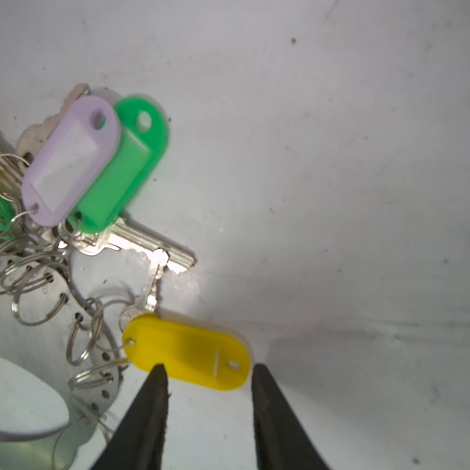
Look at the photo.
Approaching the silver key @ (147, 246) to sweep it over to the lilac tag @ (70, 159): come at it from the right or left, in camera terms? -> Right
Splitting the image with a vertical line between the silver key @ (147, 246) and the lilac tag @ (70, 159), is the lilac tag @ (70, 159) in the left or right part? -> Left
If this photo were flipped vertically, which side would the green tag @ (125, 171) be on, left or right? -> Left
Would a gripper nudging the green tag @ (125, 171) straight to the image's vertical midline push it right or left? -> Right
